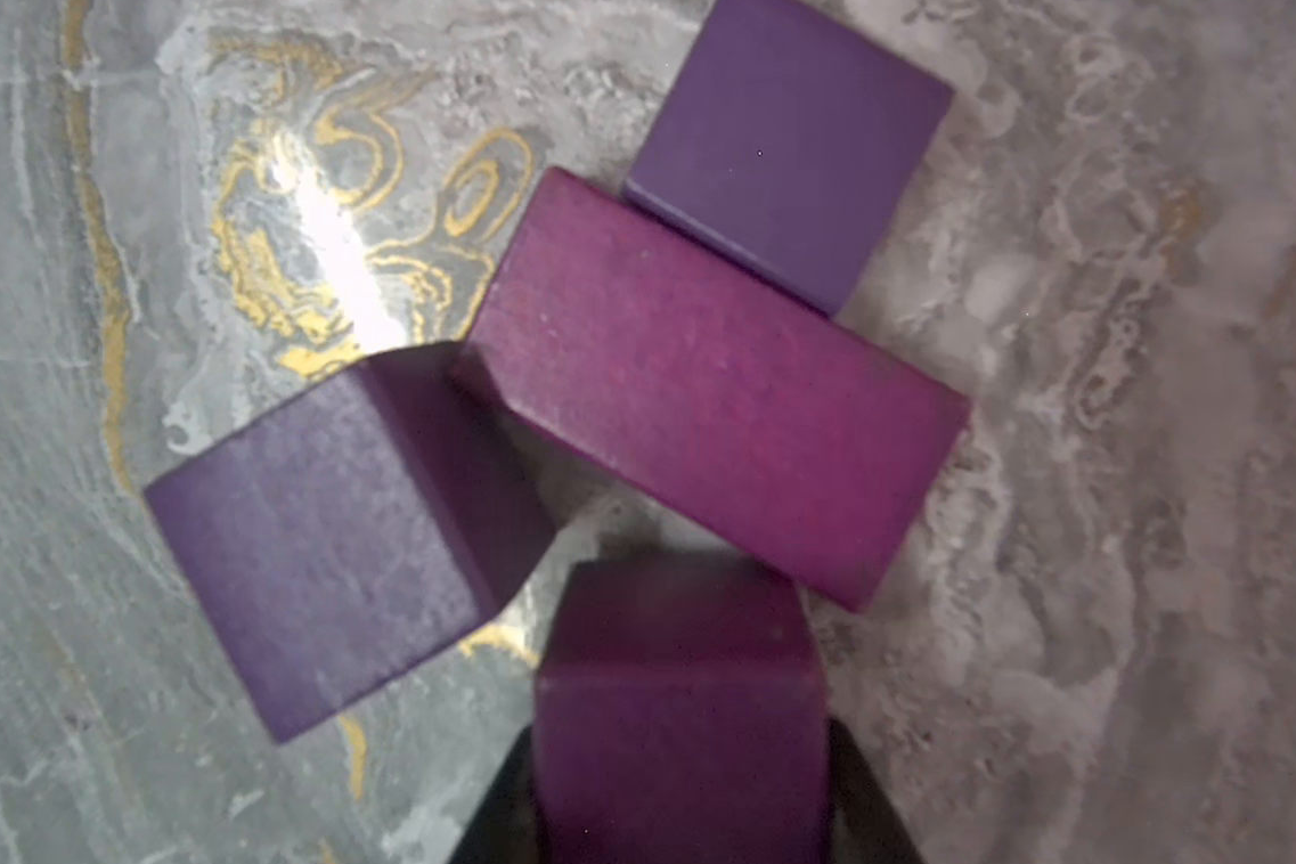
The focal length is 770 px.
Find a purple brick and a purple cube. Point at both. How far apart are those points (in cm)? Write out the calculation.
Purple brick: at (684, 796), depth ~ 7.8 cm
Purple cube: at (357, 530), depth ~ 8.3 cm
Gap across the image ~ 4.3 cm
Depth gap = 8.3 - 7.8 = 0.5 cm
Distance = sqrt(gap across the image**2 + depth gap**2) = sqrt(4.3**2 + 0.5**2) = 4.3 cm
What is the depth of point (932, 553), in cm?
10.9
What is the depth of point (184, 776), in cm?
11.6
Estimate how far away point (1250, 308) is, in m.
0.105
